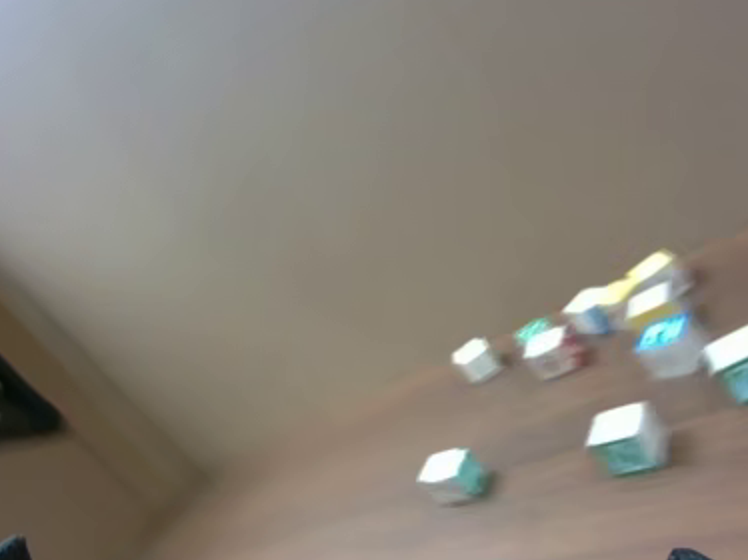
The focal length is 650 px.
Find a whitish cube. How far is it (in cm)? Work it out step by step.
Location: (669, 343)
Opposite edges: (663, 321), (679, 375)
Size in pixels = √((679 - 663)² + (375 - 321)²) = 56 px
True size ≈ 3.8 cm
Depth = focal length × true size / size in pixels = 650 × 3.8 / 56 = 44.1 cm
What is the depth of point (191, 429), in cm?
110.1
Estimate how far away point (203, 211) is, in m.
0.80
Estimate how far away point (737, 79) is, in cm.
49.1
